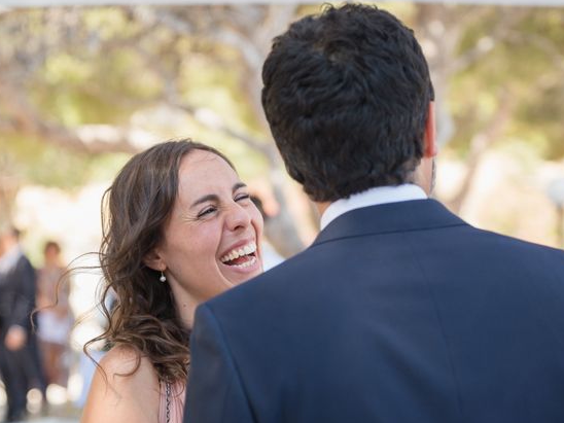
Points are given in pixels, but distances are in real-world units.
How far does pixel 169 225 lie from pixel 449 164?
27.0 meters

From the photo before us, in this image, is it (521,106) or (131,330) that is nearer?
(131,330)

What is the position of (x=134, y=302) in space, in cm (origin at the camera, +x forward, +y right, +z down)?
(267, -34, 21)

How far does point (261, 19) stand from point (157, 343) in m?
10.7

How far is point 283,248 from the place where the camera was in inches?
456

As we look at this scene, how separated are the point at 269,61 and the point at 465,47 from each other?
15626mm

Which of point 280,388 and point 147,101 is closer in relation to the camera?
point 280,388

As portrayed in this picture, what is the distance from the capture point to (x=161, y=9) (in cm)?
1288

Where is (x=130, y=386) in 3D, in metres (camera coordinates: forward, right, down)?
(2.38, -0.31, 0.36)

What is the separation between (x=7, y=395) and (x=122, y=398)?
10.2 metres

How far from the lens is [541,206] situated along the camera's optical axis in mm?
28380

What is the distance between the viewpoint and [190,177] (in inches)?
105

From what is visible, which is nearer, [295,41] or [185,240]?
[295,41]

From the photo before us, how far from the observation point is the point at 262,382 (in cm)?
160

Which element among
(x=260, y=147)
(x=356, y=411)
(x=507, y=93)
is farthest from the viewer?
(x=507, y=93)

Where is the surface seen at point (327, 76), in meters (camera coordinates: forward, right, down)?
(1.66, 0.07, -0.19)

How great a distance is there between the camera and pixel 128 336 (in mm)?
2513

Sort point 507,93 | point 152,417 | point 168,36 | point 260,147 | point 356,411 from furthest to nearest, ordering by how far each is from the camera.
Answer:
point 507,93 → point 168,36 → point 260,147 → point 152,417 → point 356,411

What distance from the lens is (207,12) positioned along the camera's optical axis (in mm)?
12902

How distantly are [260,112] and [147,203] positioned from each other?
9.52 metres

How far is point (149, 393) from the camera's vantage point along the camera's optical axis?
94.5 inches

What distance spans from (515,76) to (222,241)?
15299 millimetres

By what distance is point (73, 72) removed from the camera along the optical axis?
16.6 m
